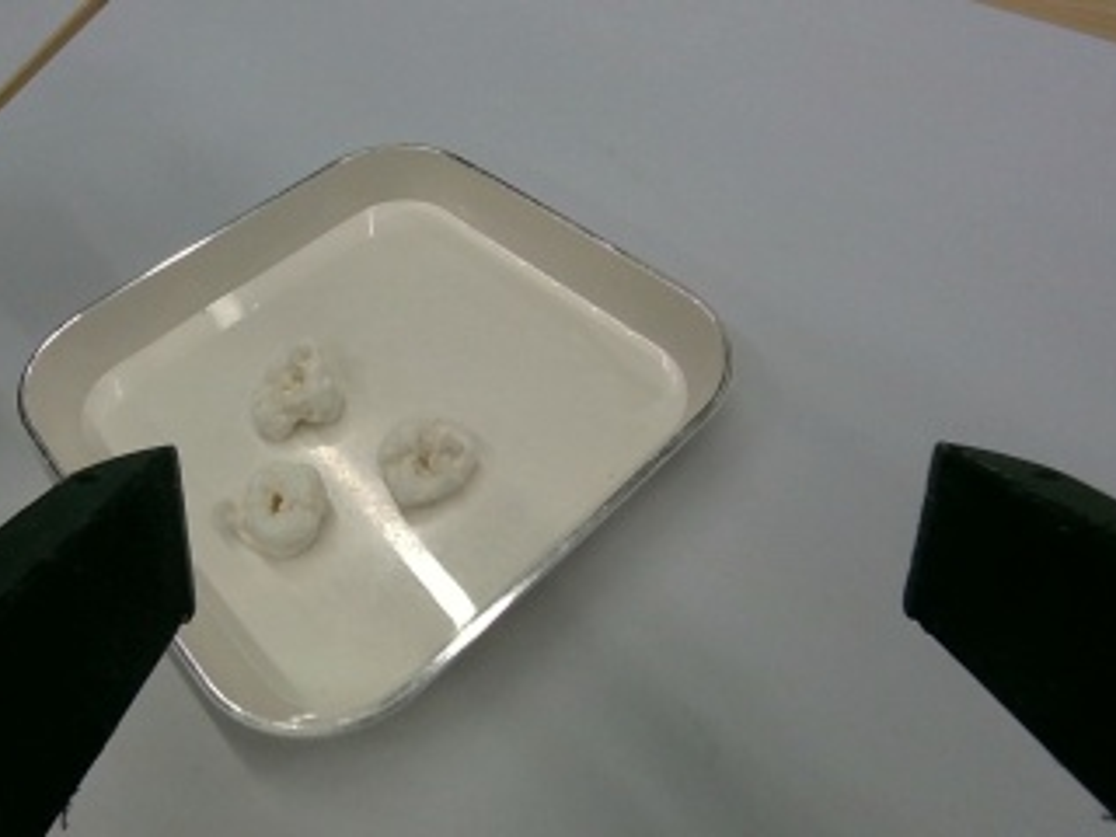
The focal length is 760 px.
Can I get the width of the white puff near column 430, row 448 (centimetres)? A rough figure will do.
2 cm
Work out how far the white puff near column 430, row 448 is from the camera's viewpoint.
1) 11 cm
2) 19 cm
2
